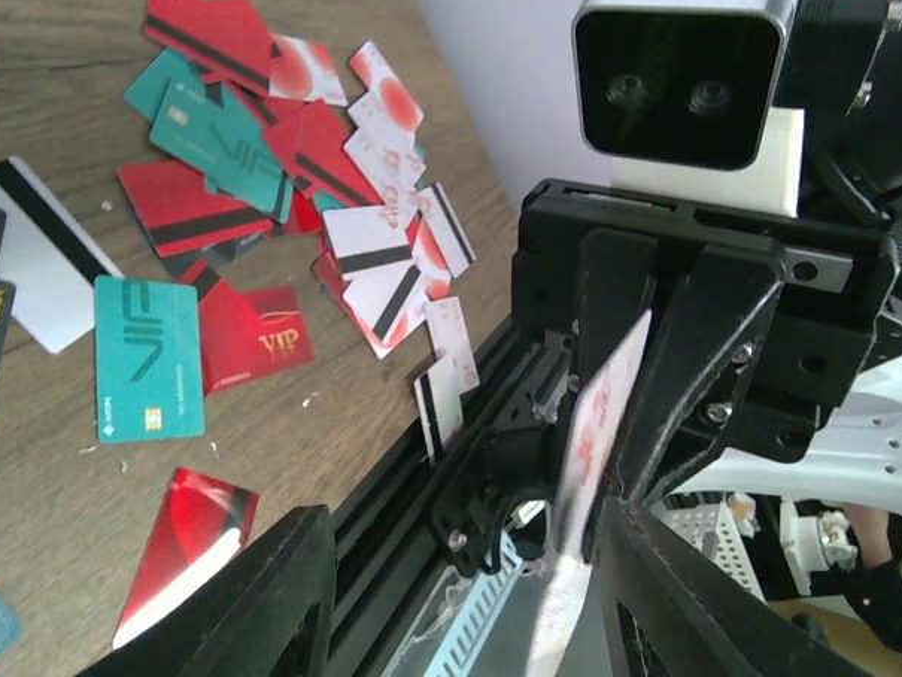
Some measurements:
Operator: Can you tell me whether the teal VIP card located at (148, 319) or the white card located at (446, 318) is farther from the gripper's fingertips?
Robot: The white card.
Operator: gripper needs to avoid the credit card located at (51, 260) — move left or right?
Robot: Right.
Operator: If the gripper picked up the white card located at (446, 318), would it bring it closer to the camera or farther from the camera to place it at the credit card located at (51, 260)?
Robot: Closer.
